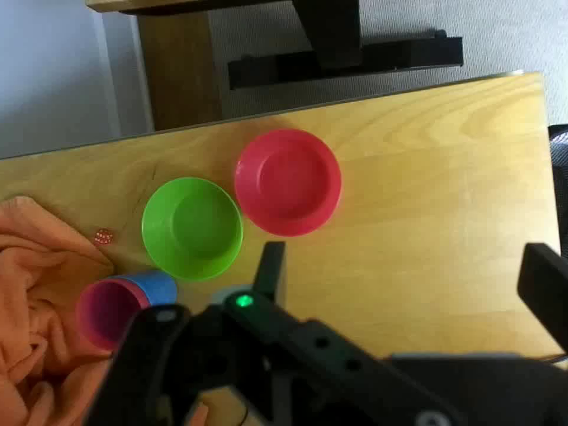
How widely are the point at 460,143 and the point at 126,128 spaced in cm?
101.1

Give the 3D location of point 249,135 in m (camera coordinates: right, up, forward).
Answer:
(-0.041, 0.094, 0.528)

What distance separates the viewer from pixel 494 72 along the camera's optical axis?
1.143 meters

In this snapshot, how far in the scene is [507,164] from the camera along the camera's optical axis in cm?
47.3

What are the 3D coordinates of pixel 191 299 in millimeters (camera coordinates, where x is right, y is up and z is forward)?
(-117, -110, 563)

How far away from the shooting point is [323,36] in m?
0.813

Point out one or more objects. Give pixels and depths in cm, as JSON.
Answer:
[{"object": "pink cup", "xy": [110, 314], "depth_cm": 51.6}]

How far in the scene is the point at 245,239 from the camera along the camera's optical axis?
54.1 cm

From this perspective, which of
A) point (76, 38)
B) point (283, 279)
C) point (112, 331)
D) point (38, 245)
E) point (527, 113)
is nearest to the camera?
point (283, 279)

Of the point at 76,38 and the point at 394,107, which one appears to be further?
the point at 76,38

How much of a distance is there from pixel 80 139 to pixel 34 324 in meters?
0.649

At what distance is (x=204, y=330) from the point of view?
4.43 inches

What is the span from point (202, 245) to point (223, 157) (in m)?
0.113

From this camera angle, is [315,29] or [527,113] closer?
[527,113]

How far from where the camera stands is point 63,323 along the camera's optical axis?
1.875 feet

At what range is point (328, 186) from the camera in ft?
1.685

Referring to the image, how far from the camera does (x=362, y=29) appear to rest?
1.195 meters

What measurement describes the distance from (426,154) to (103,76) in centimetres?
98.8
